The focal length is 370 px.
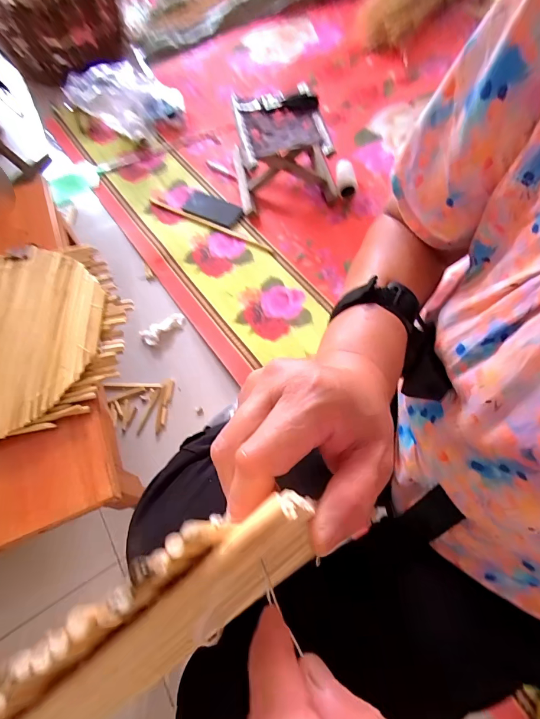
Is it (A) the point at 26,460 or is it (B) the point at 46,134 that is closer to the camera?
(A) the point at 26,460

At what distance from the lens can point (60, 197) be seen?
3.461 ft

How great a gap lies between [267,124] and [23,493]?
3.039 ft

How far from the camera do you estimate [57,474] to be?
0.510m

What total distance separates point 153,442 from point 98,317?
0.957ft

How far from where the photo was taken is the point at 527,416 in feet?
0.680

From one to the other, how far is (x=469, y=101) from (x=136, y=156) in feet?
3.775

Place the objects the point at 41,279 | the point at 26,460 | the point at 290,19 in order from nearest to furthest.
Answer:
the point at 26,460, the point at 41,279, the point at 290,19

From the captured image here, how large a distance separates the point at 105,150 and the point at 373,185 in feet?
2.878

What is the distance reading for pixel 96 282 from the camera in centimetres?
63.6

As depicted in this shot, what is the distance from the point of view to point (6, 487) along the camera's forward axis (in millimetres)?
511

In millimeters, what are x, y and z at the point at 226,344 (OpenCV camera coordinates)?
(-97, -34, 831)

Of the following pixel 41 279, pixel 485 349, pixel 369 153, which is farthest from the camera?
pixel 369 153

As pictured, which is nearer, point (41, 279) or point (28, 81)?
point (41, 279)

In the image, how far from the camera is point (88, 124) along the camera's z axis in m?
1.152

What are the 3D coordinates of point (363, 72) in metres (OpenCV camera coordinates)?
(0.309, -0.955, 1.231)

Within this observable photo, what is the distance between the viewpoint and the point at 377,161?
1.050m

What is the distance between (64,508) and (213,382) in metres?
0.378

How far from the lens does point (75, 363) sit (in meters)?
0.560

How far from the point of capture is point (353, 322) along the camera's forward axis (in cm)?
26.1

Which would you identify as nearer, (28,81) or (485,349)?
(485,349)

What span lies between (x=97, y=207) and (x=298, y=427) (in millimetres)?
1111

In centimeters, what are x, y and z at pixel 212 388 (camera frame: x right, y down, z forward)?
(-12.2, 6.2, 79.6)
